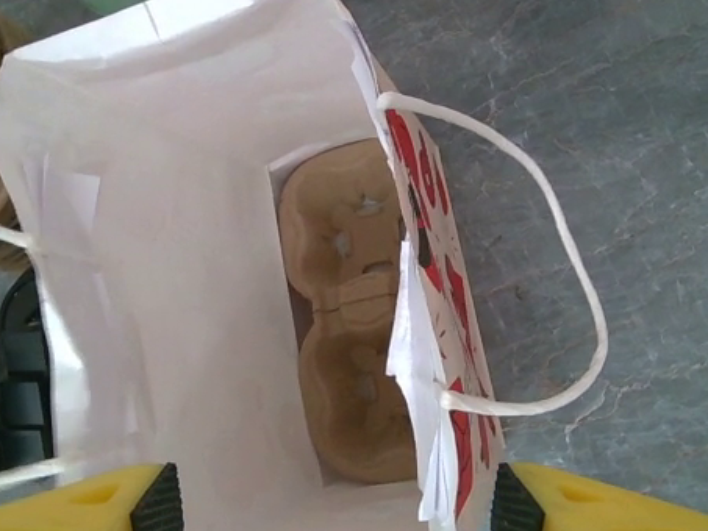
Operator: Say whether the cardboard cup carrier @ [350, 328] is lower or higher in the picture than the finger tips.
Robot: In the picture, the cardboard cup carrier @ [350, 328] appears higher than the finger tips.
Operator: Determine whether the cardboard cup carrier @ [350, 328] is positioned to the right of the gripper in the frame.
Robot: yes
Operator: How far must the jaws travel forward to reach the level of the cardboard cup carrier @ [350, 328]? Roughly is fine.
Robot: Close to 27 cm.
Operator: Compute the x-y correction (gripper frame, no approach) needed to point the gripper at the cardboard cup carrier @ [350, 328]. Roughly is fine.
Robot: Shift 1 cm to the right and 14 cm down.
